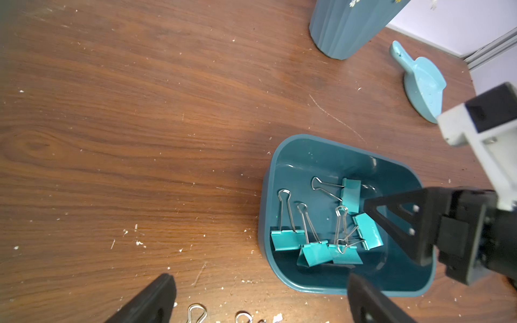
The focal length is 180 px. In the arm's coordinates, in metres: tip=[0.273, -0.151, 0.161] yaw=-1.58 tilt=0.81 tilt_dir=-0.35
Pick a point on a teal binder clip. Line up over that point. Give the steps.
Teal binder clip: pixel (288, 239)
Going straight down, the gripper lands at: (220, 248)
Gap right in the picture: about 0.088 m
Gap up in the picture: about 0.009 m
Picture right, in the arm's axes = (cos(yaw), sin(yaw)) = (cos(-1.58), sin(-1.58)) = (-0.009, -1.000)
Picture up, in the arm's axes = (-sin(yaw), cos(yaw)) = (1.000, -0.009)
Move = gap right * picture right + gap up * picture up = 0.088 * (-0.009, -1.000) + 0.009 * (1.000, -0.009) = (0.008, -0.088) m
New position = tip + move = (0.273, -0.151) + (0.008, -0.088) = (0.281, -0.239) m
Distance to move = sqrt(0.008^2 + (-0.088)^2) = 0.088 m
Lined up before moving (within 0.02 m)? 0.088 >= 0.02, so no
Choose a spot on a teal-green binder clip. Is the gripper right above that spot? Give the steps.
Teal-green binder clip: pixel (347, 257)
Going straight down, the gripper lands at: (220, 248)
Gap right in the picture: about 0.178 m
Gap up in the picture: about -0.015 m
Picture right, in the arm's axes = (cos(yaw), sin(yaw)) = (cos(-1.58), sin(-1.58)) = (-0.009, -1.000)
Picture up, in the arm's axes = (-sin(yaw), cos(yaw)) = (1.000, -0.009)
Move = gap right * picture right + gap up * picture up = 0.178 * (-0.009, -1.000) + (-0.015) * (1.000, -0.009) = (-0.017, -0.178) m
New position = tip + move = (0.273, -0.151) + (-0.017, -0.178) = (0.256, -0.329) m
Distance to move = sqrt((-0.017)^2 + (-0.178)^2) = 0.179 m
Lined up (within 0.02 m)? 0.179 >= 0.02, so no
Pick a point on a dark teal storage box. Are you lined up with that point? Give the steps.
Dark teal storage box: pixel (307, 156)
Going straight down, the gripper lands at: (220, 248)
Gap right in the picture: about 0.116 m
Gap up in the picture: about 0.116 m
Picture right, in the arm's axes = (cos(yaw), sin(yaw)) = (cos(-1.58), sin(-1.58)) = (-0.009, -1.000)
Picture up, in the arm's axes = (-sin(yaw), cos(yaw)) = (1.000, -0.009)
Move = gap right * picture right + gap up * picture up = 0.116 * (-0.009, -1.000) + 0.116 * (1.000, -0.009) = (0.115, -0.117) m
New position = tip + move = (0.273, -0.151) + (0.115, -0.117) = (0.388, -0.268) m
Distance to move = sqrt(0.115^2 + (-0.117)^2) = 0.164 m
Lined up (within 0.02 m)? 0.164 >= 0.02, so no
